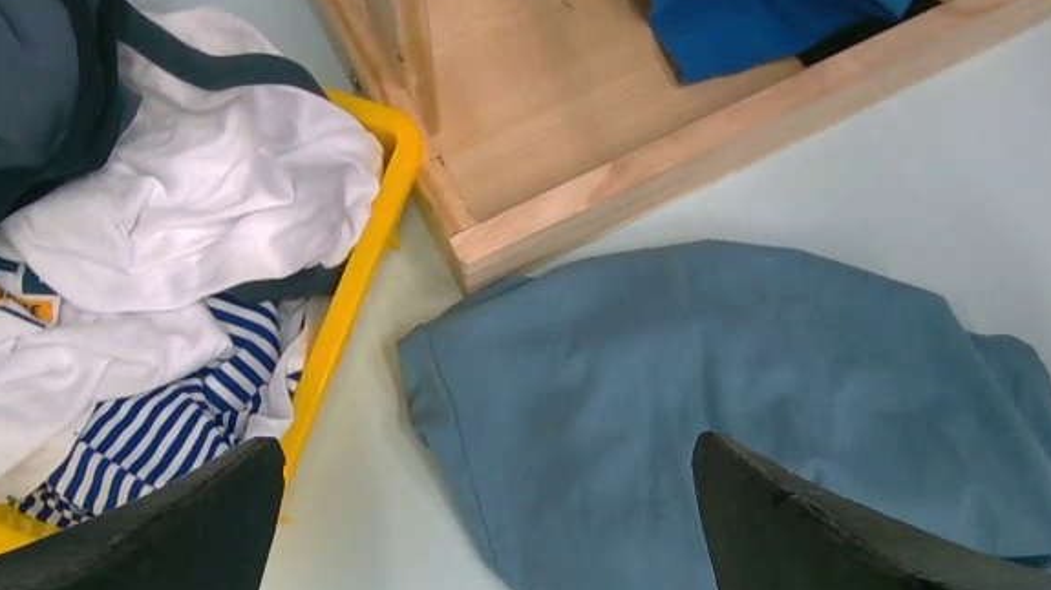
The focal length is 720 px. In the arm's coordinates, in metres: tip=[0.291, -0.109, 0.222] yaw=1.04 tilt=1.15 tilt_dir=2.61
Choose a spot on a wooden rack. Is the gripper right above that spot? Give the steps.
Wooden rack: pixel (501, 33)
Spot straight below the gripper: (491, 516)
Error right in the picture ≈ 0.008 m
Error up in the picture ≈ 0.277 m
Picture right, in the arm's axes = (cos(yaw), sin(yaw)) = (cos(1.04), sin(1.04)) = (0.506, 0.862)
Picture up, in the arm's axes = (-sin(yaw), cos(yaw)) = (-0.862, 0.506)
Move = error right × picture right + error up × picture up = 0.008 × (0.506, 0.862) + 0.277 × (-0.862, 0.506) = (-0.235, 0.147) m
Target = tip + move = (0.291, -0.109) + (-0.235, 0.147) = (0.056, 0.038) m
Length of the move = √((-0.235)² + 0.147²) = 0.277 m
Lined up (within 0.02 m)? 0.277 ≥ 0.02, so no
